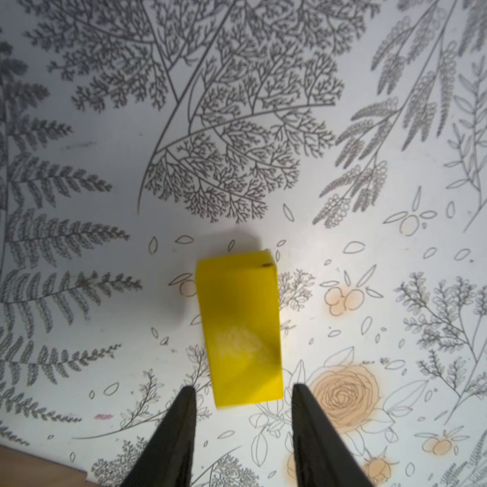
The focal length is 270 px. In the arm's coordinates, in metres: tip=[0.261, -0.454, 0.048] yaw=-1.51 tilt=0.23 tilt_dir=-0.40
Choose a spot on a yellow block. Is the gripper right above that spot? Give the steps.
Yellow block: pixel (242, 328)
Spot straight below the gripper: (238, 380)
Gap right in the image ≈ 0.001 m
Gap up in the image ≈ 0.021 m
Image right, in the arm's axes = (cos(yaw), sin(yaw)) = (cos(-1.51), sin(-1.51)) = (0.061, -0.998)
Image up, in the arm's axes = (-sin(yaw), cos(yaw)) = (0.998, 0.061)
Move = gap right × image right + gap up × image up = 0.001 × (0.061, -0.998) + 0.021 × (0.998, 0.061) = (0.021, 0.000) m
Goal = tip + move = (0.261, -0.454) + (0.021, 0.000) = (0.282, -0.454) m
Length of the move = √(0.021² + 0.000²) = 0.021 m
Lined up (within 0.02 m)? 0.021 ≥ 0.02, so no
